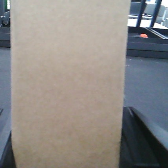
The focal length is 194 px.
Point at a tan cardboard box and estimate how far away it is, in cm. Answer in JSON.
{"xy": [67, 58], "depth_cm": 8.6}
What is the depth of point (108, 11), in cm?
8.3
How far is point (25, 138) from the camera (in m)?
0.09
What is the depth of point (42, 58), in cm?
8.6
